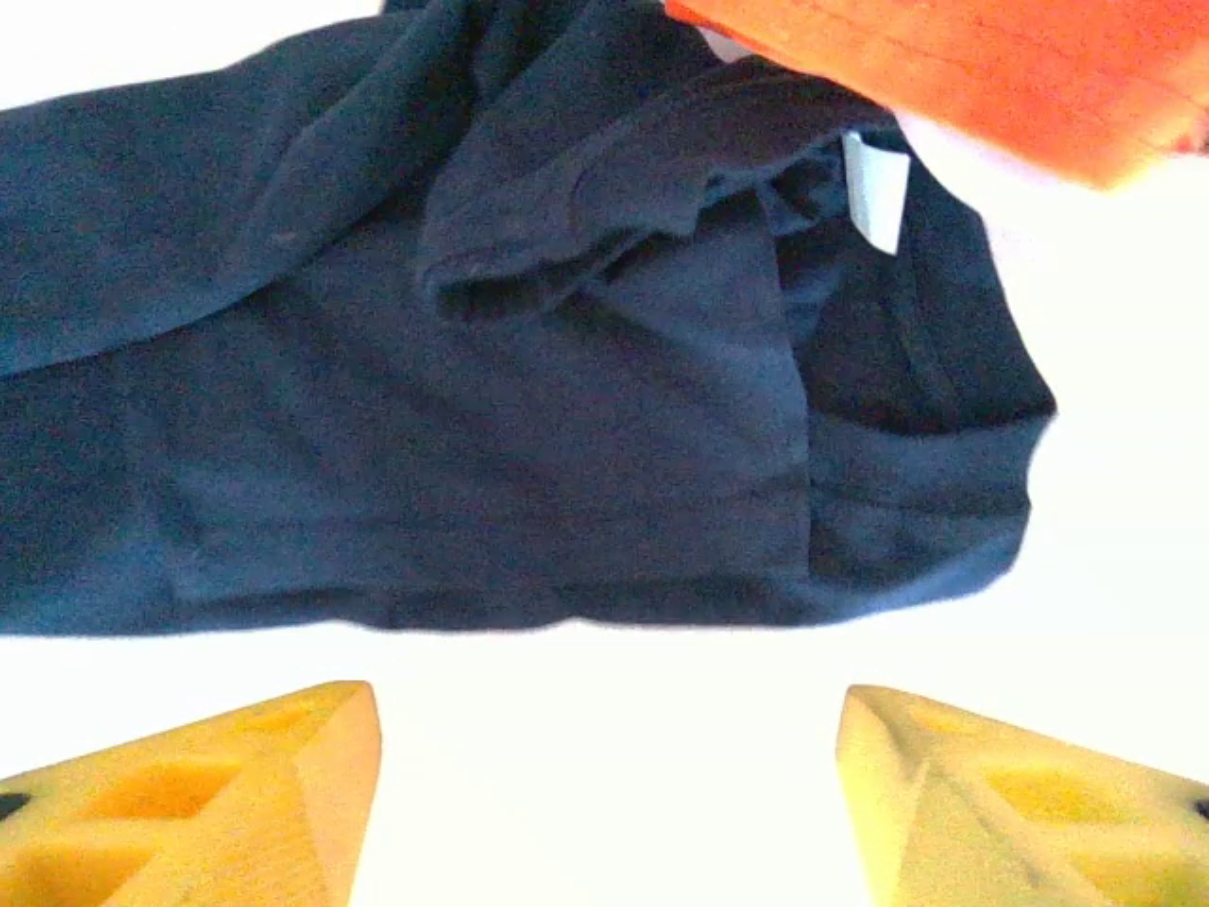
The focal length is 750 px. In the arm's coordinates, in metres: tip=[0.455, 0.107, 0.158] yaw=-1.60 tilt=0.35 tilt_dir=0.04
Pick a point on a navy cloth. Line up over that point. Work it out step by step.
Navy cloth: pixel (446, 312)
Where the gripper would land: (619, 512)
Gap right in the image ≈ -0.042 m
Gap up in the image ≈ 0.056 m
Image right, in the arm's axes = (cos(yaw), sin(yaw)) = (cos(-1.60), sin(-1.60)) = (-0.029, -1.000)
Image up, in the arm's axes = (-sin(yaw), cos(yaw)) = (1.000, -0.029)
Move = gap right × image right + gap up × image up = -0.042 × (-0.029, -1.000) + 0.056 × (1.000, -0.029) = (0.057, 0.040) m
Goal = tip + move = (0.455, 0.107) + (0.057, 0.040) = (0.512, 0.147) m
Distance to move = √(0.057² + 0.040²) = 0.070 m
Lined up to begin with (within 0.02 m)? 0.070 ≥ 0.02, so no
